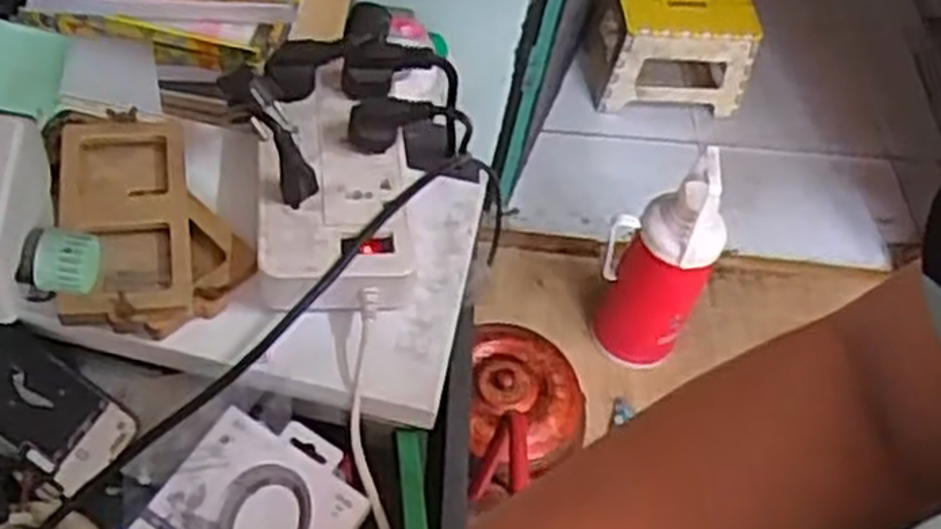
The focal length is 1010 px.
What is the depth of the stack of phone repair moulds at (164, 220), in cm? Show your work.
Opposite edges: (155, 120), (155, 339)
True size ~ 14.5 cm
Size in pixels = 339 - 120 = 219 px
Distance = focal length * true size / size in pixels = 1010 * 14.5 / 219 = 66.9 cm
